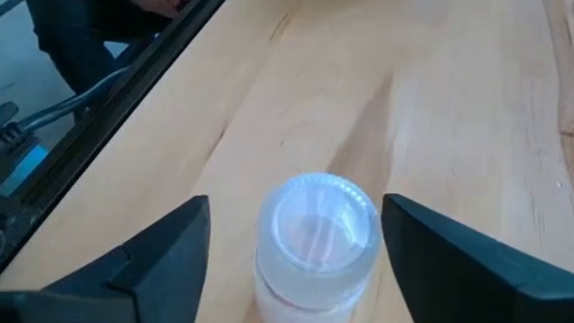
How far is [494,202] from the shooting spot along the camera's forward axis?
0.179 metres

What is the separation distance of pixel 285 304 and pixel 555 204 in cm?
14.2

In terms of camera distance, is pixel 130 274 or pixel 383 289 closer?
pixel 130 274

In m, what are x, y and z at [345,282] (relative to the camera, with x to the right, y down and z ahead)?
(0.014, 0.029, 0.096)

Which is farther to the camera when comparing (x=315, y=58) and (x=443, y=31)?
(x=443, y=31)

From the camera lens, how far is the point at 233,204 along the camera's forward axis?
0.559 feet

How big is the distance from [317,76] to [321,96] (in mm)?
17

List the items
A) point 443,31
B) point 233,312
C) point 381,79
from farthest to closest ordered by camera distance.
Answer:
point 443,31 → point 381,79 → point 233,312

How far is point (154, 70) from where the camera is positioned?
219 millimetres

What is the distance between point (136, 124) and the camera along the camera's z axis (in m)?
0.195

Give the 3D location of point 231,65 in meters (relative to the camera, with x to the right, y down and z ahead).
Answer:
(-0.033, -0.057, 0.226)

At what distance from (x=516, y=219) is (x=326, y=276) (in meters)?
0.120

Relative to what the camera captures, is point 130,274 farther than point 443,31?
No

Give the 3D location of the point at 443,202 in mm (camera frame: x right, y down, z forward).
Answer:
(69, 18, 178)

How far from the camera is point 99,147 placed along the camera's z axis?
0.607 ft

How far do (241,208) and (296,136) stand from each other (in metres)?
0.048

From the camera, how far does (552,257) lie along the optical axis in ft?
0.540

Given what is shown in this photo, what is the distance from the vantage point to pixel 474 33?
0.257 metres

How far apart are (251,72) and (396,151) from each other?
9.2cm

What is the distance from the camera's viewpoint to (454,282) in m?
0.076

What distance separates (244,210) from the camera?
0.169 metres

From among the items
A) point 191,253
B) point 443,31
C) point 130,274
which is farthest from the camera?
point 443,31

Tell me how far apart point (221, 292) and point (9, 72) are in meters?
1.694
